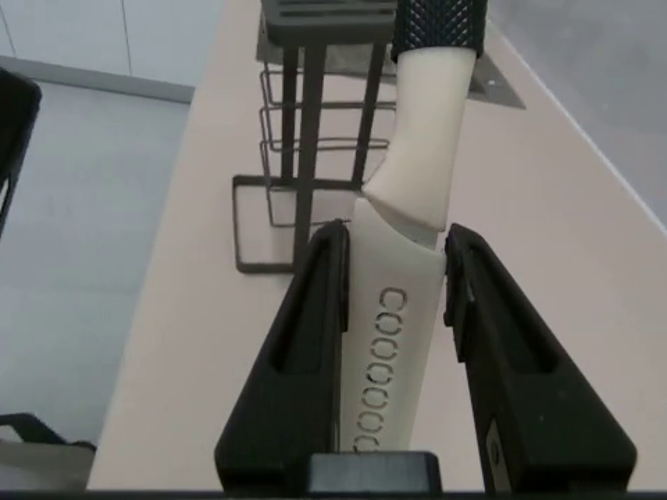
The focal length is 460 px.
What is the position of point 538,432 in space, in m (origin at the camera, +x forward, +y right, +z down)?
(0.065, 0.031, 0.027)

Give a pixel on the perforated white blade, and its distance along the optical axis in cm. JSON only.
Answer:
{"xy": [391, 346], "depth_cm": 11.9}

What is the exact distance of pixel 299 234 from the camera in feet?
1.16

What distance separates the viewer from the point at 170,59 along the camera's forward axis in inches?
66.54

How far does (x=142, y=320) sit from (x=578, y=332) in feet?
1.06

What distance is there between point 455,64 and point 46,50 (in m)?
1.98

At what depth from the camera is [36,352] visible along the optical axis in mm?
1069

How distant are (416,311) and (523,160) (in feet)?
1.41

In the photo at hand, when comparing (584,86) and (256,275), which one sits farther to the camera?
(584,86)

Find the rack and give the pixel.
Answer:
(316,113)

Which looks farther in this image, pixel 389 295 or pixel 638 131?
pixel 638 131

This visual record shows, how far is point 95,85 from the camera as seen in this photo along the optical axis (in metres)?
1.76

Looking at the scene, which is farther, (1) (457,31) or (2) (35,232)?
(2) (35,232)

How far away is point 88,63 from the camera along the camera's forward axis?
1.69 metres

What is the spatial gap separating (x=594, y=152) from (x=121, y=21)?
1.63 meters

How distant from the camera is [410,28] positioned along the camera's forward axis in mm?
96

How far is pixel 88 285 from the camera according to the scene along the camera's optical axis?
3.958ft

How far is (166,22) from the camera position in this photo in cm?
159.3

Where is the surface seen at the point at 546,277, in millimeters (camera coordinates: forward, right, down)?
(373, 183, 24)
